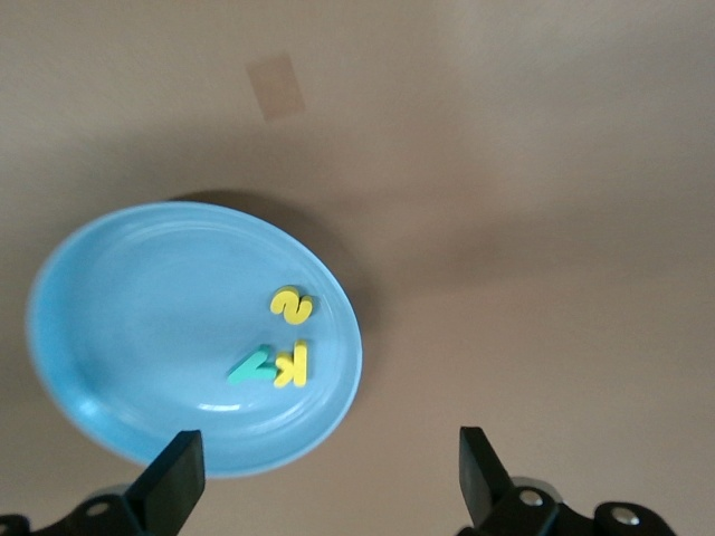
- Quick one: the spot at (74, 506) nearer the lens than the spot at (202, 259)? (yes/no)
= No
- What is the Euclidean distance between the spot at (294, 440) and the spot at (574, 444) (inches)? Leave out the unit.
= 8.6
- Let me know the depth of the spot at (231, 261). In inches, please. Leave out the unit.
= 10.3
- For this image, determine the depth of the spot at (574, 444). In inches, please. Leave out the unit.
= 13.3
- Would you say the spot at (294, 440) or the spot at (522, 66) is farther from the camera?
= spot at (294, 440)
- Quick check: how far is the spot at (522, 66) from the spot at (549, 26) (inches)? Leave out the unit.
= 0.9
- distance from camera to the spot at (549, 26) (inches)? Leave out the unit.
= 8.8
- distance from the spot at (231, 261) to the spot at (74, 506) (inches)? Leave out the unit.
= 10.1
